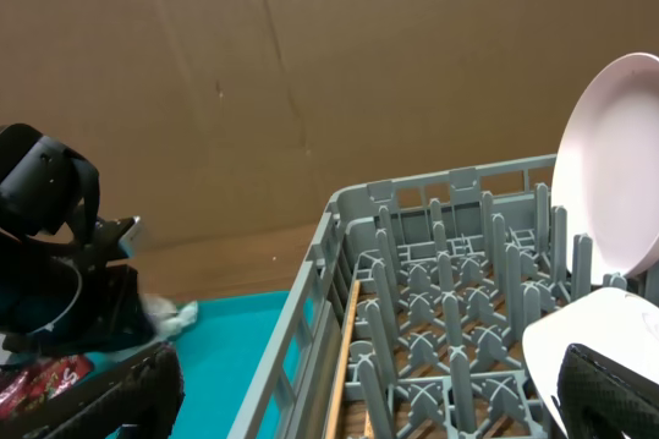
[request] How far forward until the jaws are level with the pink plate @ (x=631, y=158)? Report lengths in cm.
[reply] 23.9 centimeters.
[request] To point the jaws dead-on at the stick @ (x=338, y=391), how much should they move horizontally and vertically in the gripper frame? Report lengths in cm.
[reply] Left by 2.4 centimeters and down by 17.1 centimeters.
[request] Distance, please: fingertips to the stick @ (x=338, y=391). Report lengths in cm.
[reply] 22.6 centimeters.
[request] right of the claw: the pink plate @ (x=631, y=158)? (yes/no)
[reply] Yes.
